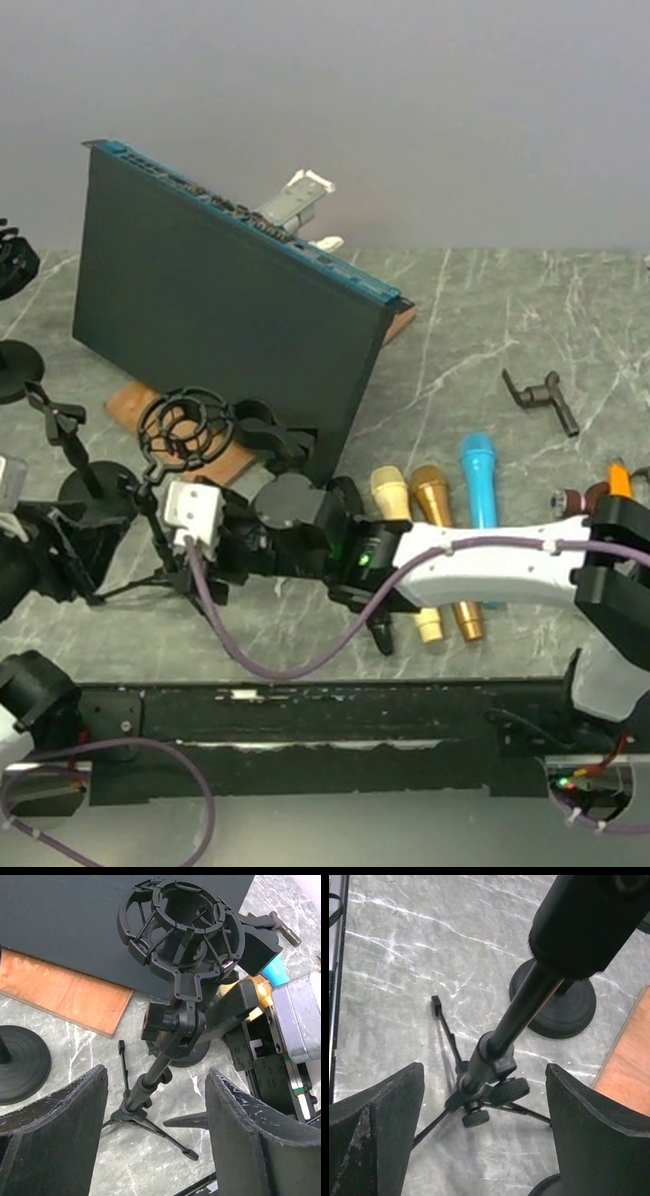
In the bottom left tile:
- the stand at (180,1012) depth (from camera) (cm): 16.2
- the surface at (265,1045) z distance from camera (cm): 22.4
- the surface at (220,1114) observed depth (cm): 10.4
